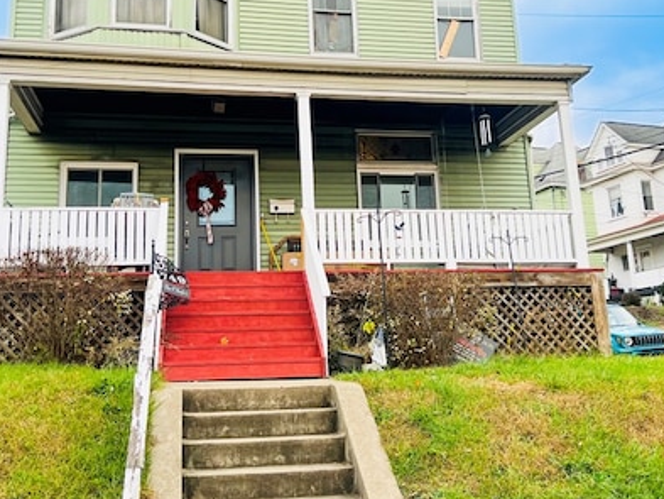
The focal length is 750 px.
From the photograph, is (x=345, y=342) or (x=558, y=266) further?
(x=558, y=266)

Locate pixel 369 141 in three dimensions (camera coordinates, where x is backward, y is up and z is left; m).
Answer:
(-13.00, 1.91, -0.65)

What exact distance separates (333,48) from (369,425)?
28.2 feet

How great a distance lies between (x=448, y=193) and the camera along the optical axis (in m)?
13.1

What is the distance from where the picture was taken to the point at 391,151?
13.1 m

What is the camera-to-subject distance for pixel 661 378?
23.5ft

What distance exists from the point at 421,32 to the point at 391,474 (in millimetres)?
9788

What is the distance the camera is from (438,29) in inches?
532

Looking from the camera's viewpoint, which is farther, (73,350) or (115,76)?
(115,76)

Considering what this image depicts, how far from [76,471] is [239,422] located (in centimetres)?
138

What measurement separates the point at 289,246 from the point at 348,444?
5983 millimetres

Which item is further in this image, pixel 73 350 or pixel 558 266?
pixel 558 266

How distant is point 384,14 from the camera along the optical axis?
13325mm

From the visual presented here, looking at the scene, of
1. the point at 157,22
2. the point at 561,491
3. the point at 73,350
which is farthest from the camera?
the point at 157,22

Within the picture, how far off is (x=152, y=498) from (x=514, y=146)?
10393mm

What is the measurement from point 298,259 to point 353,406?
16.8 ft

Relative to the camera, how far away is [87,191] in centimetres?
1202

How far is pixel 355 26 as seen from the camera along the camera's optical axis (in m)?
13.2

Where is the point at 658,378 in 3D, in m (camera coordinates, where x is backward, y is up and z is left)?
(-7.16, -1.20, -3.08)

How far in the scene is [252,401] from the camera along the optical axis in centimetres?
655

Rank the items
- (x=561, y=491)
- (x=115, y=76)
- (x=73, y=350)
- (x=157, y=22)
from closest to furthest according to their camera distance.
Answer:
(x=561, y=491) < (x=73, y=350) < (x=115, y=76) < (x=157, y=22)

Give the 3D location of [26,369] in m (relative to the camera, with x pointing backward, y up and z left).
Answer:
(-7.45, -1.17, 3.00)

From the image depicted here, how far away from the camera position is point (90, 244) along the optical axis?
29.9 feet
